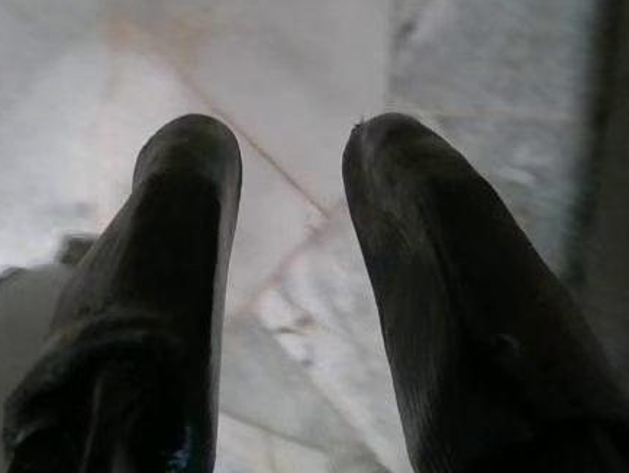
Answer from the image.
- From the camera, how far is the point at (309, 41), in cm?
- roughly 63.0 centimetres
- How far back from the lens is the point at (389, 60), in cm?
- roughly 65.6 centimetres
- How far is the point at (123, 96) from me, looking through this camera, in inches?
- roughly 23.4 inches
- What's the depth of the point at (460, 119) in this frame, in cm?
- roughly 69.1 centimetres
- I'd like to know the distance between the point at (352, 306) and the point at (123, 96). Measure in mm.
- roughly 355 millimetres
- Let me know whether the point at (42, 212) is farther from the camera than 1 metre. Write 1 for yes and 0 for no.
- 0
